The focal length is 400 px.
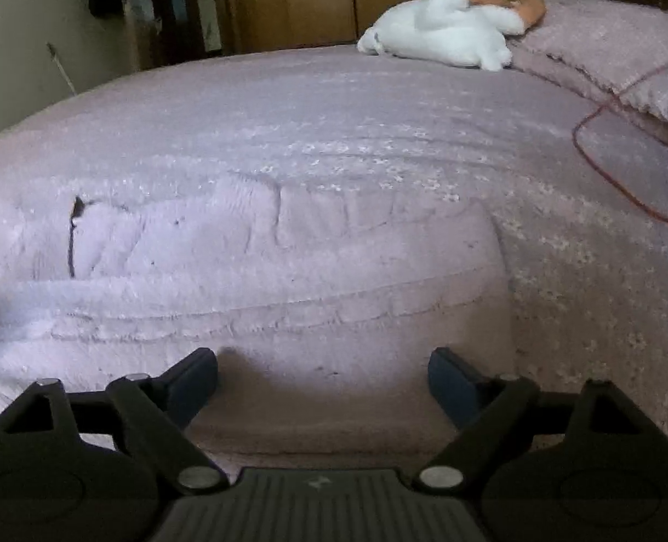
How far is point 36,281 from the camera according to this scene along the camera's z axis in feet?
0.740

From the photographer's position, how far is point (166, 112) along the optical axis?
58.5 cm

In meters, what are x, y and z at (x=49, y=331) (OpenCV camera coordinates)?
(-0.157, 0.035, 0.187)

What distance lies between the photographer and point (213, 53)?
288.7cm

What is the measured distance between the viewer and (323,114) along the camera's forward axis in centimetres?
47.0

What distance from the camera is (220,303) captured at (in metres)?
0.202

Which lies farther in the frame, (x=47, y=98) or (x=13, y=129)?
(x=47, y=98)

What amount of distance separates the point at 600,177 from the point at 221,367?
0.333 metres

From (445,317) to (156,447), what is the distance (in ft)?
0.462

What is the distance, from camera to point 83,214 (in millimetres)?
302

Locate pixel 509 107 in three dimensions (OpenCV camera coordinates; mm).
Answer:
(228, -209, 471)

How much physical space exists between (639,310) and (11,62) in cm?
270.9

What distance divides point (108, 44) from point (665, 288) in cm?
339.9

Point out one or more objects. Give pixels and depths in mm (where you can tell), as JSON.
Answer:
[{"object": "pale lilac knitted sweater", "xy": [296, 267], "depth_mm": 219}, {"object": "red cord", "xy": [618, 185]}, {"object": "heaped pink blanket", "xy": [651, 58]}, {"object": "lilac bedspread", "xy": [323, 125], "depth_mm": 432}]

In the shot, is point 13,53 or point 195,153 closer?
point 195,153

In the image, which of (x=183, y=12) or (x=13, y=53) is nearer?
(x=13, y=53)

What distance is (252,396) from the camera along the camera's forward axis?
0.503ft

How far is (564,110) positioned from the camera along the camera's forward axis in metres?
0.477
